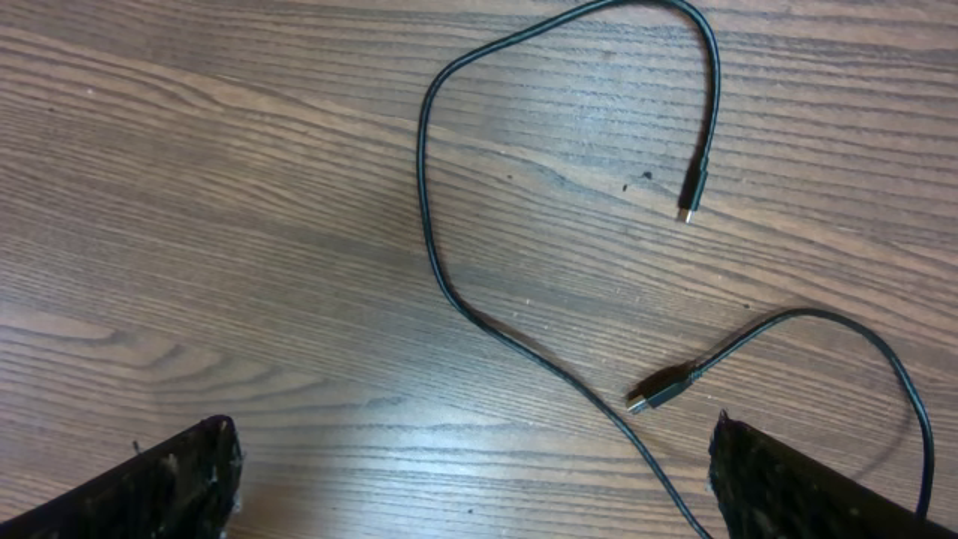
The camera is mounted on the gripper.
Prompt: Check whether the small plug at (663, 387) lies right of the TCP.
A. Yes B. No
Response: A.

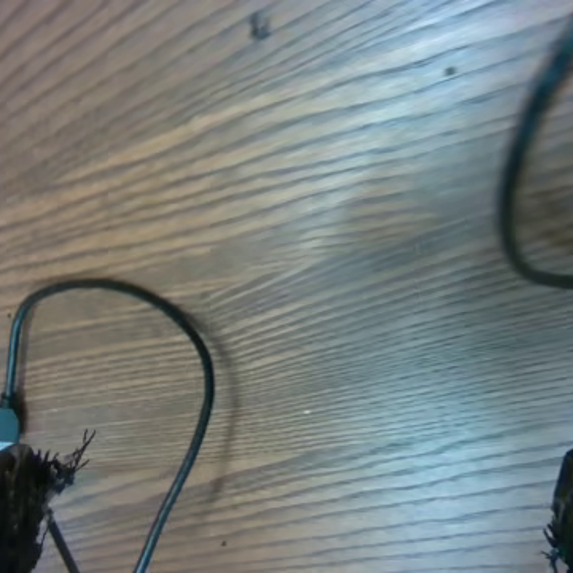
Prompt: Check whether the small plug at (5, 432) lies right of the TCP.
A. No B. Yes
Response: A.

